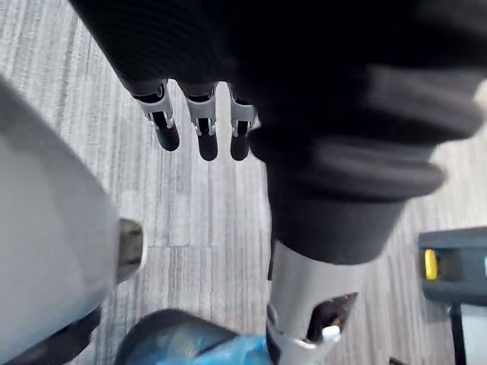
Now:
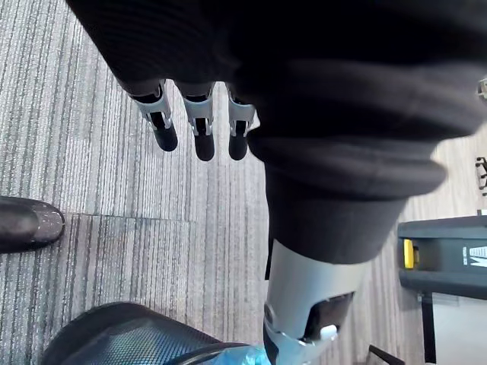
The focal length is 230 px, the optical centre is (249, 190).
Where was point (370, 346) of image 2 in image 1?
[391, 358]
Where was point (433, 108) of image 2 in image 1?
on the gripper
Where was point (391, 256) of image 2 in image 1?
[412, 267]
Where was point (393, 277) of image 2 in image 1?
[415, 289]
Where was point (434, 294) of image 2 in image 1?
[463, 306]
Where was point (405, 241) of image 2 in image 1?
[427, 251]
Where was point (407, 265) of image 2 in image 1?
[430, 276]
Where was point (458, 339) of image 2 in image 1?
out of view
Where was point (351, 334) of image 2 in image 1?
[369, 346]
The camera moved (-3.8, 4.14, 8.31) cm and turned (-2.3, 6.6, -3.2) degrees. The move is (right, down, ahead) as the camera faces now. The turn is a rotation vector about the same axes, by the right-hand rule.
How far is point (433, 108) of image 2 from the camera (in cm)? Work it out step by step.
In image 1: it moves with the camera, so can't triangulate
Depth by eye ~ 5.2 cm
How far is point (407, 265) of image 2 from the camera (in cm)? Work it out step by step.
In image 1: (430, 276)
Lens distortion: small
Corrected for the turn = (430, 276) rotated by (2.3, -6.6, 3.2) degrees = (384, 268)
Shift in x = 384 - 407 = -23 px
Pixels from centre = 384 - 249 = 135 px
Depth = (focal length * move right - pixels from centre * move ahead) / shift = (230 * (-3.8) - 135 * 8.31) / (-23) = (-874 - 1121.85) / (-23) = -1995.85 / (-23) = 86.8 cm
